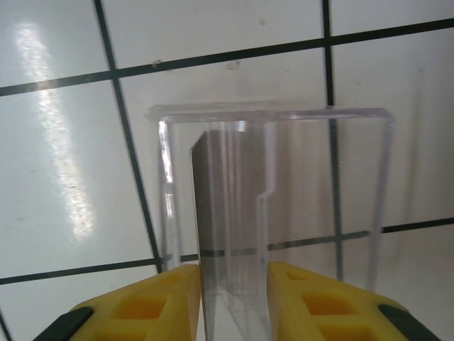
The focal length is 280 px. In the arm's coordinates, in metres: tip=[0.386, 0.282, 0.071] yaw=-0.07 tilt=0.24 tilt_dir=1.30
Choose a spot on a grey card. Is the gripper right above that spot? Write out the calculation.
Grey card: pixel (227, 213)
Spot straight below the gripper: (226, 217)
Gap right in the picture ≈ 0.000 m
Gap up in the picture ≈ 0.002 m
Picture right, in the arm's axes = (cos(yaw), sin(yaw)) = (cos(-0.07), sin(-0.07)) = (0.998, -0.070)
Picture up, in the arm's axes = (-sin(yaw), cos(yaw)) = (0.070, 0.998)
Move = gap right · picture right + gap up · picture up = 0.000 · (0.998, -0.070) + 0.002 · (0.070, 0.998) = (0.000, 0.002) m
New position = tip + move = (0.386, 0.282) + (0.000, 0.002) = (0.386, 0.284) m
Length of the move = √(0.000² + 0.002²) = 0.002 m
Lined up (within 0.02 m)? 0.002 < 0.02, so yes
